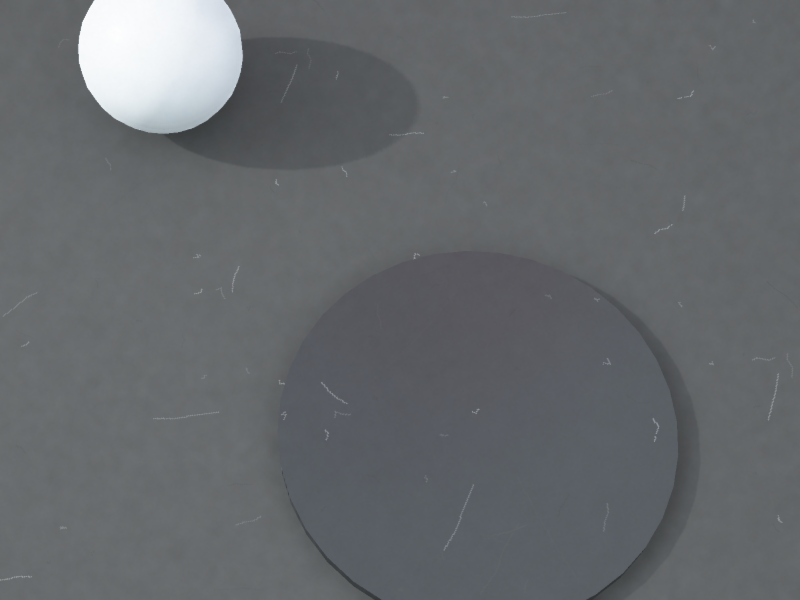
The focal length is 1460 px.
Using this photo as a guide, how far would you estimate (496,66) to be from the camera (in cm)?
41.4

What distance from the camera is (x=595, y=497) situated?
353 millimetres

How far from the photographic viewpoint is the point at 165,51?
0.36 meters

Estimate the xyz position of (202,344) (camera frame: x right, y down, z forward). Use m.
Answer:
(-0.050, 0.011, 0.372)

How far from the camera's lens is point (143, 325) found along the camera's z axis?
37.4 centimetres

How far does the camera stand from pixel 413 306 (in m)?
0.37

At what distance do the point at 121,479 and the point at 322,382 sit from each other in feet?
0.18

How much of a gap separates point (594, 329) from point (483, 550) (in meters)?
0.07

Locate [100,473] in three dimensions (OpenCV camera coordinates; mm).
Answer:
(-73, 42, 356)

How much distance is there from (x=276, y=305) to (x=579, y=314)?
7.8 centimetres

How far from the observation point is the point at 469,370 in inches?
14.44

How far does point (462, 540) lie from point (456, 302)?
63 mm

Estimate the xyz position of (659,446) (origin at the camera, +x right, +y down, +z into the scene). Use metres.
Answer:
(0.064, 0.036, 0.359)

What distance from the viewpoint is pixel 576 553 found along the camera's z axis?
0.35 m

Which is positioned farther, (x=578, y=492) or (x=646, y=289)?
(x=646, y=289)

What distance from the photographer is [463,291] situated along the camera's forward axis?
0.38 m

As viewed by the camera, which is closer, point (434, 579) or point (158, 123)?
point (434, 579)

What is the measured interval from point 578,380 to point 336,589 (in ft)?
0.26

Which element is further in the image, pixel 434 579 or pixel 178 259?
pixel 178 259

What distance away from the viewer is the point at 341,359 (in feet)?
1.20

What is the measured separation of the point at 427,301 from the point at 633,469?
0.221 feet
